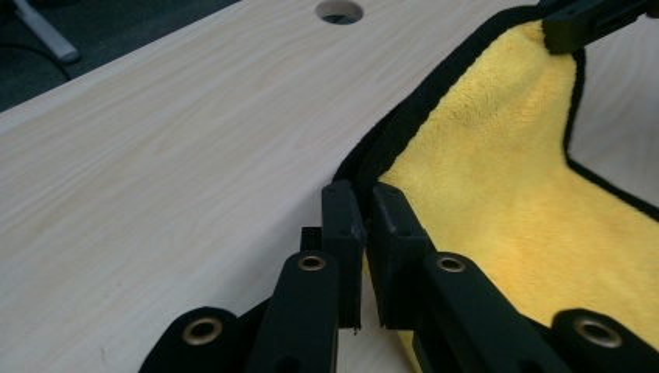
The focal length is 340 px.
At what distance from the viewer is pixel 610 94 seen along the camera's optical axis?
29.6cm

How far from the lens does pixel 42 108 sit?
0.846 feet

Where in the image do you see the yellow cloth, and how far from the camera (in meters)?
(498, 187), 0.200 meters

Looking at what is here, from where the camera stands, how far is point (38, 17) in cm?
138.7

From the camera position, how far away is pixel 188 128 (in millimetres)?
252

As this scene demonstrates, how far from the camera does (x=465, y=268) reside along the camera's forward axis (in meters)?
0.07

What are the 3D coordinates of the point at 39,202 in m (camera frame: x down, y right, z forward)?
(0.010, -0.185, 0.213)

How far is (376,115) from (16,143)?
263 mm

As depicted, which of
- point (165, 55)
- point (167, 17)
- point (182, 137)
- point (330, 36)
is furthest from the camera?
point (167, 17)

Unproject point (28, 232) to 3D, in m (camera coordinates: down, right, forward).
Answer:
(0.028, -0.182, 0.202)

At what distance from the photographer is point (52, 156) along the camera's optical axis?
0.23 metres

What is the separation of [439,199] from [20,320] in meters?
0.22

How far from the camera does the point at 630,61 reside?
0.32 metres

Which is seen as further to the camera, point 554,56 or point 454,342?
point 554,56

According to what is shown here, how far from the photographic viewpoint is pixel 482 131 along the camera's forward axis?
0.564ft

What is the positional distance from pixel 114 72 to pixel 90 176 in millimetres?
109

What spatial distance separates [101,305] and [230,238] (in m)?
0.07

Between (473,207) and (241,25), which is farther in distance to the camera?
(241,25)
